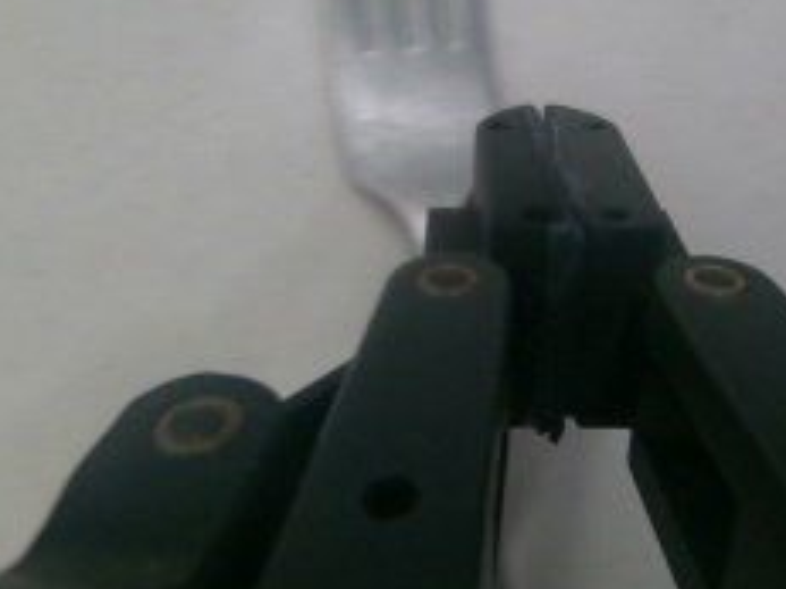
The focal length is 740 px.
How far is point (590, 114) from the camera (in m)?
0.112
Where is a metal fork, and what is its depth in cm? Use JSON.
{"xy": [406, 45], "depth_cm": 10.9}
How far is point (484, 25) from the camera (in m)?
0.111
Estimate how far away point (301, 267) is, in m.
0.105
